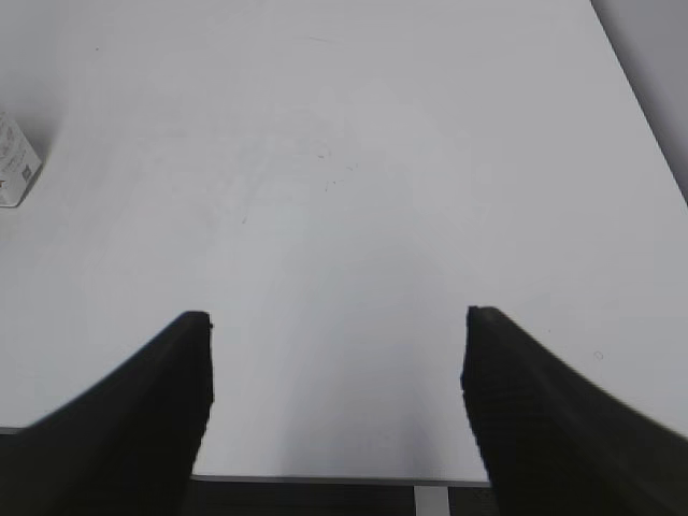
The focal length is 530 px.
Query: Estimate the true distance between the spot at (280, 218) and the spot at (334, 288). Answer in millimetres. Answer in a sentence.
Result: The distance from the spot at (280, 218) to the spot at (334, 288) is 78 millimeters.
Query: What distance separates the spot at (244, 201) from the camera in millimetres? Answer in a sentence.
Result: From the lens, the spot at (244, 201) is about 436 millimeters away.
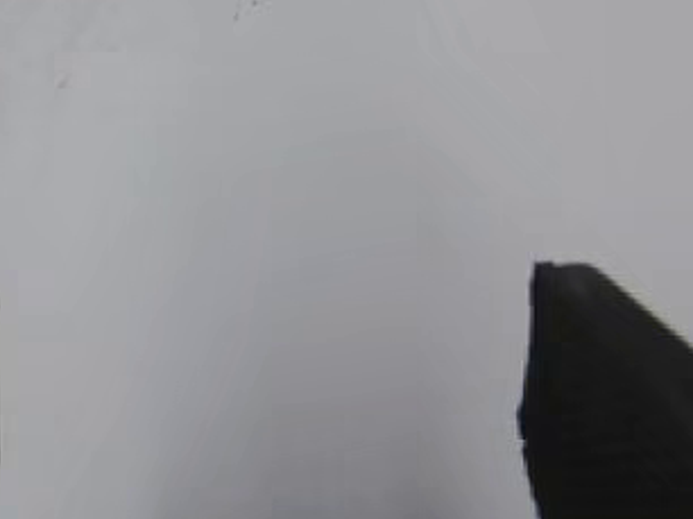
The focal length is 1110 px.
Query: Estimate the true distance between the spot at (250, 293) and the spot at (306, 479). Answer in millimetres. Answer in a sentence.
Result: The distance from the spot at (250, 293) to the spot at (306, 479) is 65 millimeters.
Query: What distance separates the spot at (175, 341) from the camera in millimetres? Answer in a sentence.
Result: From the lens, the spot at (175, 341) is about 369 millimeters away.
